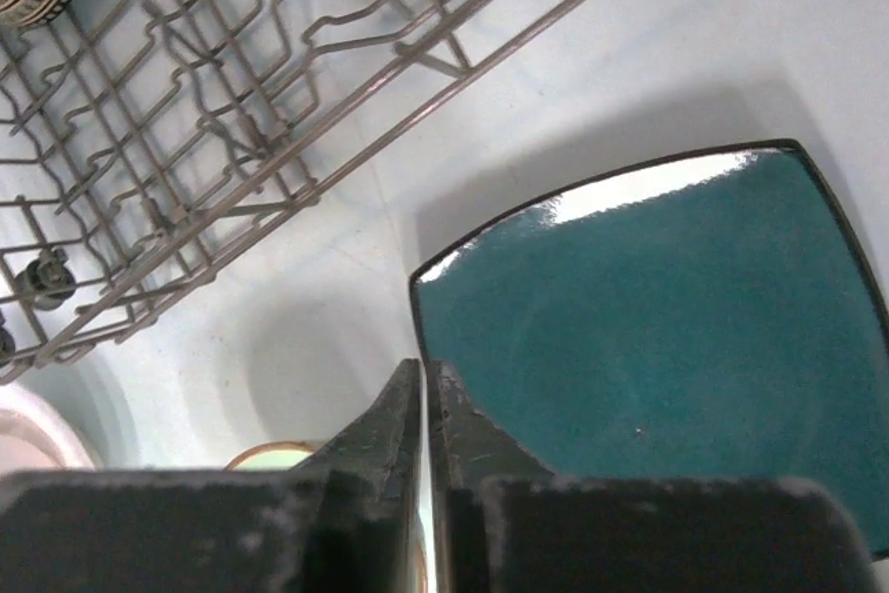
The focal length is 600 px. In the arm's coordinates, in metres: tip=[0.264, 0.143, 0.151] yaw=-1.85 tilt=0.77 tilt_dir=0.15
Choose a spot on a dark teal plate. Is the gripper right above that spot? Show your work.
Dark teal plate: at (654, 315)
Spot straight below the gripper: (535, 286)
Gap right in the image ≈ 0.051 m
Gap up in the image ≈ -0.011 m
Image right, in the arm's axes = (cos(yaw), sin(yaw)) = (cos(-1.85), sin(-1.85)) = (-0.276, -0.961)
Image up, in the arm's axes = (-sin(yaw), cos(yaw)) = (0.961, -0.276)
Move = gap right · image right + gap up · image up = 0.051 · (-0.276, -0.961) + (-0.011) · (0.961, -0.276) = (-0.025, -0.046) m
Target = tip + move = (0.264, 0.143) + (-0.025, -0.046) = (0.239, 0.097) m
Distance to move = √((-0.025)² + (-0.046)²) = 0.052 m
Lined up (within 0.02 m)? 0.052 ≥ 0.02, so no
